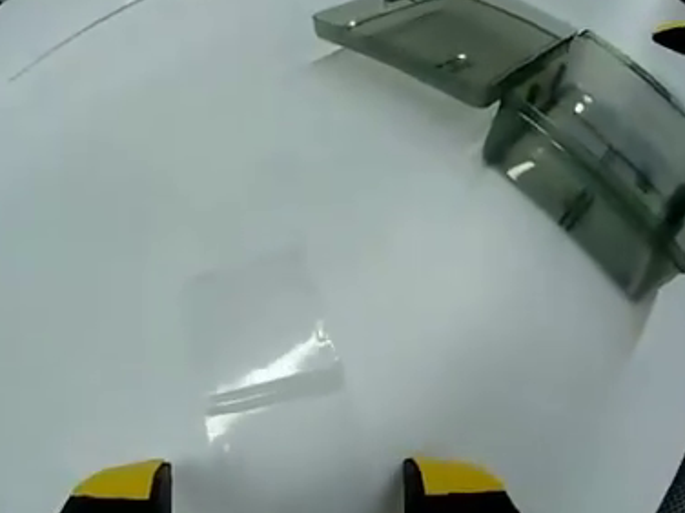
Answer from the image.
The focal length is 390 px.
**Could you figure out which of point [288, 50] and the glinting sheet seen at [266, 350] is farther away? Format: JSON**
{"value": "point [288, 50]"}

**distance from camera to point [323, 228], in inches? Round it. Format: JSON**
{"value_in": 6}

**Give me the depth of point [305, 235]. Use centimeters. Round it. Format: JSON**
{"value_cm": 16}

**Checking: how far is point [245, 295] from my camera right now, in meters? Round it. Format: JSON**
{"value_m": 0.15}

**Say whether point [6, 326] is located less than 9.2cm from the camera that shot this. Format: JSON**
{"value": false}

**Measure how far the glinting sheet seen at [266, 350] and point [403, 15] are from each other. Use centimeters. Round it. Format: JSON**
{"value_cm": 22}

